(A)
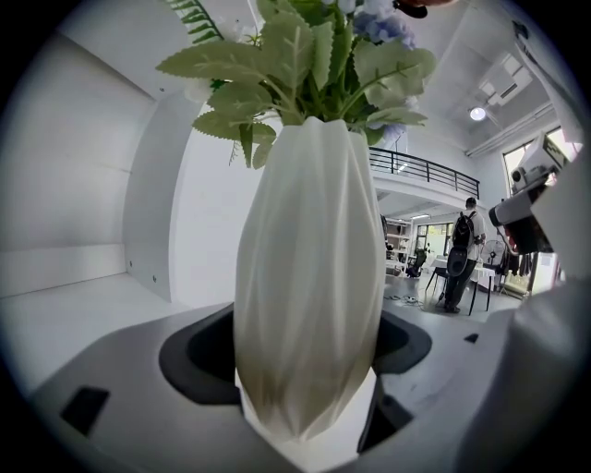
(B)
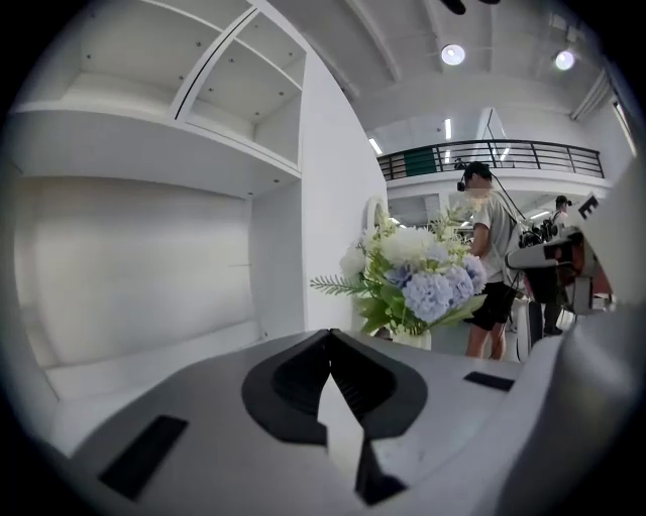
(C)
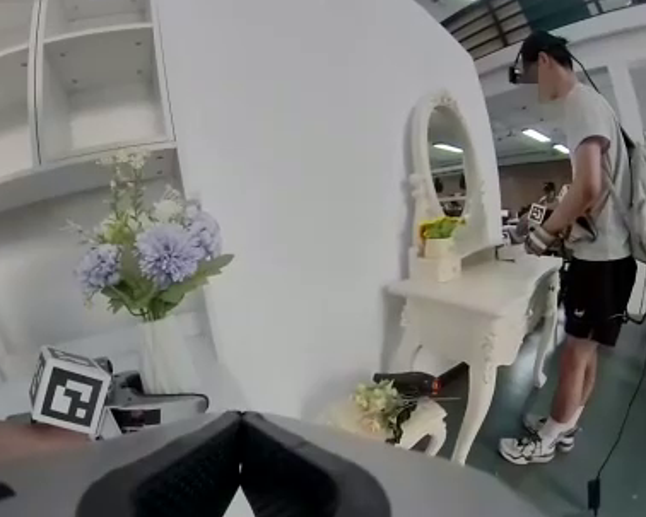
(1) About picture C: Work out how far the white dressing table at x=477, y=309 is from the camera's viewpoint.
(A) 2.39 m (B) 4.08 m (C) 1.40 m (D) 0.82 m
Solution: D
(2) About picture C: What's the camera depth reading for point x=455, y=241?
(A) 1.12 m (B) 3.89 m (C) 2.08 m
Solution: A
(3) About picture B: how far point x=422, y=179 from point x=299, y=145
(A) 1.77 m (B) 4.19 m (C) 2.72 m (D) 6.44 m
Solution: B
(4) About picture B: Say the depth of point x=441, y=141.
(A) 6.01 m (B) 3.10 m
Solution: B
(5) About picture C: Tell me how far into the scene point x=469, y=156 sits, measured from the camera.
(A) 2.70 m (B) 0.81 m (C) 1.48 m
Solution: C
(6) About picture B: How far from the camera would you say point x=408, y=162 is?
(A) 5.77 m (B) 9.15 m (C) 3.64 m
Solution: C
